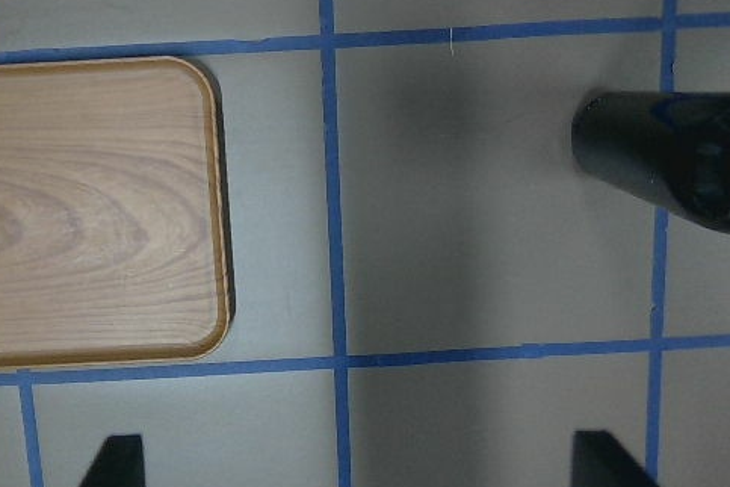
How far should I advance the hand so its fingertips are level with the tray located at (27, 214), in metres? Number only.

0.357

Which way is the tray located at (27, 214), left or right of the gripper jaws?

left

